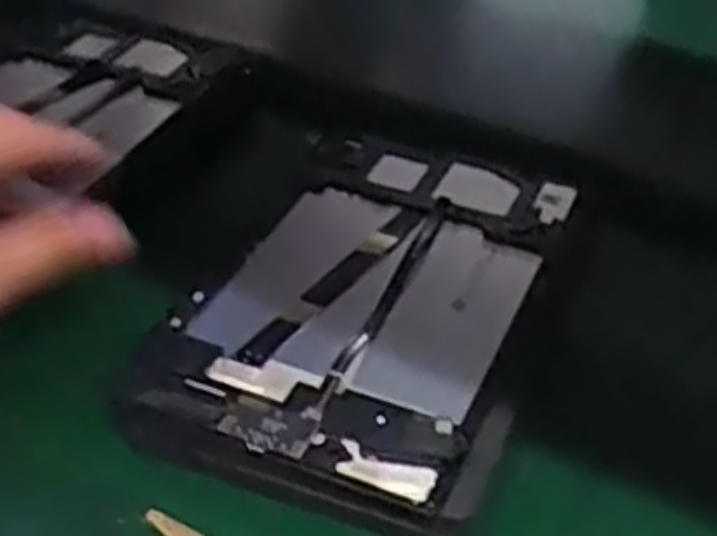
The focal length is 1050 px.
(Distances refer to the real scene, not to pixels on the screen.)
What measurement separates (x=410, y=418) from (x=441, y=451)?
0.77 inches

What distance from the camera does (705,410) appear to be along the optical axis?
1.10 m

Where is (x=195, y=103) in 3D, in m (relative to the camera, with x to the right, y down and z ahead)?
(-0.097, -0.098, 0.627)

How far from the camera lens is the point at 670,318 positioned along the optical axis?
3.545 feet

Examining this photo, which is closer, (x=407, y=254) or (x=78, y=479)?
(x=78, y=479)

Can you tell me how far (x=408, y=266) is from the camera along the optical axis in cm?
51.1

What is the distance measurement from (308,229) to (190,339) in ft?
0.34

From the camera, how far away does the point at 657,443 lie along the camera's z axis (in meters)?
1.12

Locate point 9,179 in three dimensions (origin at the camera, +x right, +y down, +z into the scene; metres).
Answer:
(-0.143, -0.036, 0.430)

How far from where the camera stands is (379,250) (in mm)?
515

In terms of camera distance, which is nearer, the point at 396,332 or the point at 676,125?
the point at 396,332

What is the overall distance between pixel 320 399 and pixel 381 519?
0.06 metres

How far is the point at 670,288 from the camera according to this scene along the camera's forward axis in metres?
1.07

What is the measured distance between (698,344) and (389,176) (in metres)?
0.62

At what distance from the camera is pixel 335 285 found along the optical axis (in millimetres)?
498

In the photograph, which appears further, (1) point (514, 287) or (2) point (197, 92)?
(2) point (197, 92)

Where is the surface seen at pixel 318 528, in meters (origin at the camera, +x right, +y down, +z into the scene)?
(-0.016, 0.102, 0.408)

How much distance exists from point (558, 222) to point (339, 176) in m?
0.12

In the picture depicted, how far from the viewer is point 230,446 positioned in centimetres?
41.8

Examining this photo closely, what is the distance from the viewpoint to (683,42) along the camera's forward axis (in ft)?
3.16

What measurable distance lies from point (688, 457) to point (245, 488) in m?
0.82

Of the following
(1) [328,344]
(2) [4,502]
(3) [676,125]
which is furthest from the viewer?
(3) [676,125]

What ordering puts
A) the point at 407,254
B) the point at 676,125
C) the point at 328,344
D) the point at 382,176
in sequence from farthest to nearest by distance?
the point at 676,125
the point at 382,176
the point at 407,254
the point at 328,344
